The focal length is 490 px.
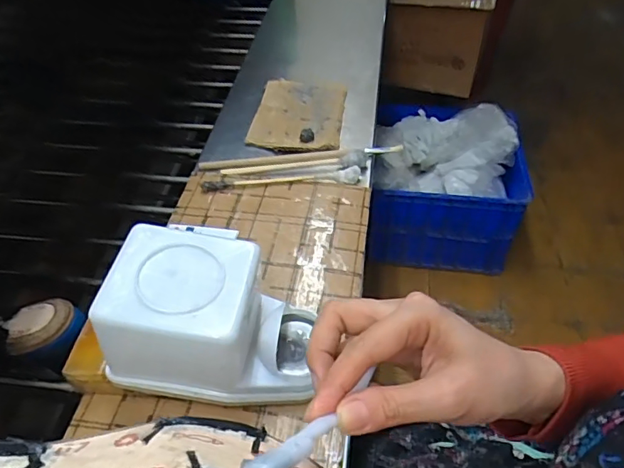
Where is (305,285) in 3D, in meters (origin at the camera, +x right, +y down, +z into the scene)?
(-0.007, 0.054, 0.513)

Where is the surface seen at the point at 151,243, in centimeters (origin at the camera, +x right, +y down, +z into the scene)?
(-12.8, 0.8, 39.2)

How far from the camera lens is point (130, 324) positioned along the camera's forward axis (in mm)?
345

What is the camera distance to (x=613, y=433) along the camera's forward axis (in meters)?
0.23

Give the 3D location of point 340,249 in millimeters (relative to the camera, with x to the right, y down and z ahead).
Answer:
(32, 18, 548)

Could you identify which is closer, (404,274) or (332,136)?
(332,136)

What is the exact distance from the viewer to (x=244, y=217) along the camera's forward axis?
0.58 meters

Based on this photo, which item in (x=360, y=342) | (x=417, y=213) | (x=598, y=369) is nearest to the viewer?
(x=360, y=342)

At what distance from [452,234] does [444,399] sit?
1.24 m

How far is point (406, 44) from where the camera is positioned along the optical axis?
134.5 cm

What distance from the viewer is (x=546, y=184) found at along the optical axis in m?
1.85

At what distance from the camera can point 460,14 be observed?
1.25 meters

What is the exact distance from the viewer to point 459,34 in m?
1.26

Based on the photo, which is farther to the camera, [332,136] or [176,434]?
[332,136]

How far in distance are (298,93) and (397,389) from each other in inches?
24.31

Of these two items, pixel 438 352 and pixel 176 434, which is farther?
pixel 438 352

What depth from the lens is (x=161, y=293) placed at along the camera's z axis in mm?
364

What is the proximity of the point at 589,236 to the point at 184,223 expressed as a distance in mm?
1619

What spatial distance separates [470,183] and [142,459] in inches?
49.42

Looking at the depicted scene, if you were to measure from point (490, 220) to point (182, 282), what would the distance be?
115.8cm

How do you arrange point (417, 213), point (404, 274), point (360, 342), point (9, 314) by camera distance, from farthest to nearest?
point (404, 274) > point (417, 213) > point (9, 314) > point (360, 342)

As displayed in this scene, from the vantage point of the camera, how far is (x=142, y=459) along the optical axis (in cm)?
20.2
